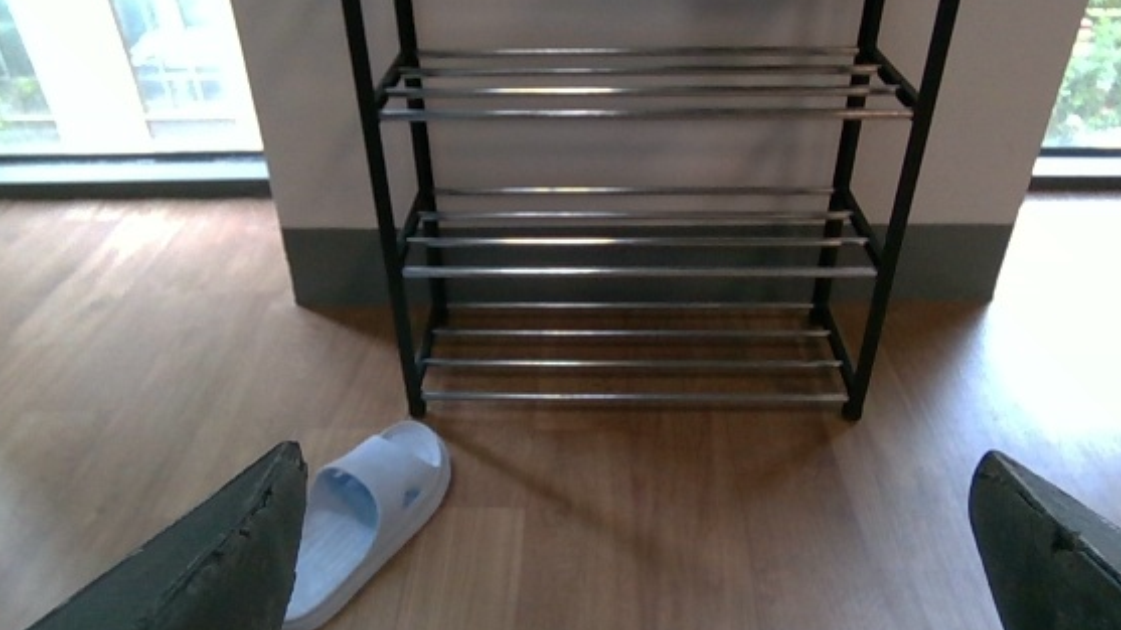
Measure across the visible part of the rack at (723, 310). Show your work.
Actual span ~ 47.3 cm
Edges: (359, 112), (933, 110)
Apparent span = sqrt((933 - 359)**2 + (112 - 110)**2) = 574 px
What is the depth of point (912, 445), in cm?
83.4
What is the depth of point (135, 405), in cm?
90.9
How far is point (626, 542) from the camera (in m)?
0.742
